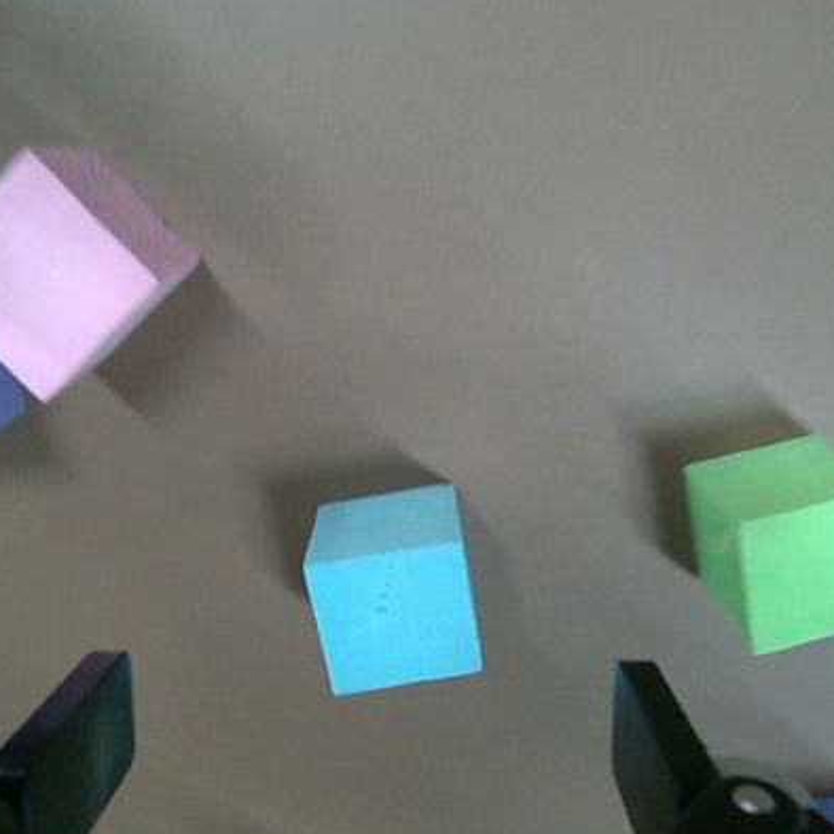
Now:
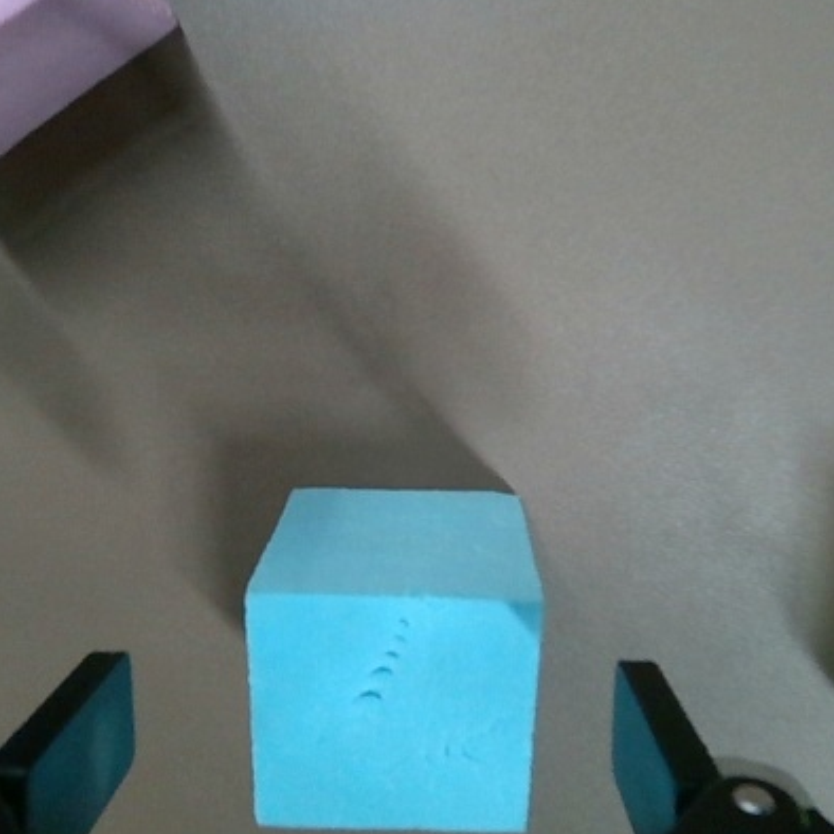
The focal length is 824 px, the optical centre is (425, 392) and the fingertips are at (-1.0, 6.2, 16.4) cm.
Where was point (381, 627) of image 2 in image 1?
[379, 571]
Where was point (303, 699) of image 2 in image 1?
[346, 619]
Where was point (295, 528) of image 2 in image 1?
[323, 528]
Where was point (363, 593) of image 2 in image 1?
[366, 555]
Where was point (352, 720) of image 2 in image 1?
[374, 626]
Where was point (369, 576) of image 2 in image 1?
[369, 546]
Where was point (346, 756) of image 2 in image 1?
[375, 647]
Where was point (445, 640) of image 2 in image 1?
[416, 571]
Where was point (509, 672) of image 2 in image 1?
[454, 581]
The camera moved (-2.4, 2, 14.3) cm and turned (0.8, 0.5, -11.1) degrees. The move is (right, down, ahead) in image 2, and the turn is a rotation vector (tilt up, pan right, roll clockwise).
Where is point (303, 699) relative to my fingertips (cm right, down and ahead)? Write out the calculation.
Match in image 1: (346, 619)
Lens distortion: small
With the camera's turn undone = (346, 619) rotated by (-0.8, -0.5, 11.1) degrees = (295, 611)
Disparity in y = 611 − 699 = -88 px
Pixels from centre = 611 − 392 = 219 px
Depth = (focal length × move down − pixels from centre × move ahead) ÷ disparity = (824 × 2 − 219 × 14.3) ÷ (-88) = (1648 − 3131.7) ÷ (-88) = -1483.7 ÷ (-88) = 16.9 cm
Right of the camera = (x − centre x) × depth ÷ focal length = (303 − 425) × 16.9 ÷ 824 = -2.5 cm
Down from the camera = (y − centre y) × depth ÷ focal length = (699 − 392) × 16.9 ÷ 824 = 6.3 cm
Offset = (right, down, depth) − fingertips = (-2.5, 6.3, 16.9) − (-1.0, 6.2, 16.4) = (-1.5, 0.1, 0.5) cm
Between the fingers? yes
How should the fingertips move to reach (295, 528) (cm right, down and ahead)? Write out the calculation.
Match in image 1: (323, 528)
Lens distortion: small, but the parallax is too slight for a reliable depth
Estimated depth ≈ 19.8 cm
Right of the camera = (x − centre x) × depth ÷ focal length = (295 − 425) × 19.8 ÷ 824 = -3.1 cm
Down from the camera = (y − centre y) × depth ÷ focal length = (528 − 392) × 19.8 ÷ 824 = 3.3 cm
Offset = (right, down, depth) − fingertips = (-3.1, 3.3, 19.8) − (-1.0, 6.2, 16.4) = (-2.1, -2.9, 3.4) cm
Between the fingers? no
